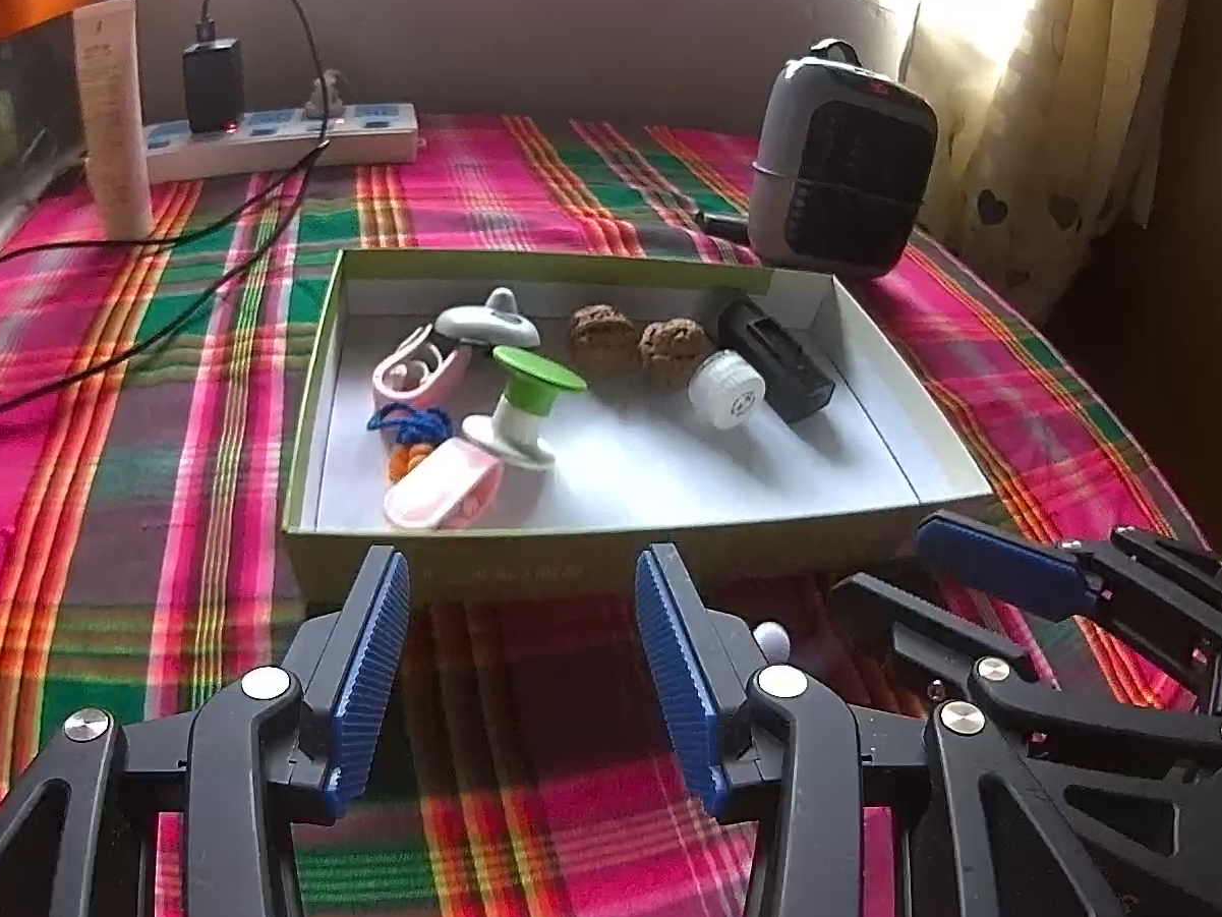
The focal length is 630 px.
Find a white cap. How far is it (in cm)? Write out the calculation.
Location: (728, 390)
Edges: (696, 418), (749, 364)
Apparent size = sqrt((749 - 696)**2 + (418 - 364)**2) = 76 px
Physical size ~ 3.0 cm
Depth = focal length * physical size / apparent size = 630 * 3.0 / 76 = 24.9 cm
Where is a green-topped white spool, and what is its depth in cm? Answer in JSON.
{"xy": [527, 402], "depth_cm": 20.1}
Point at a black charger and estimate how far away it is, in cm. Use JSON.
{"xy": [776, 359], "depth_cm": 25.3}
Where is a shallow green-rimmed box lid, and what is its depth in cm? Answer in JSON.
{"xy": [603, 561], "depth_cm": 16.7}
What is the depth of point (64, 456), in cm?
19.6
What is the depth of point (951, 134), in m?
0.64
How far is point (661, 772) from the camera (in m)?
0.14
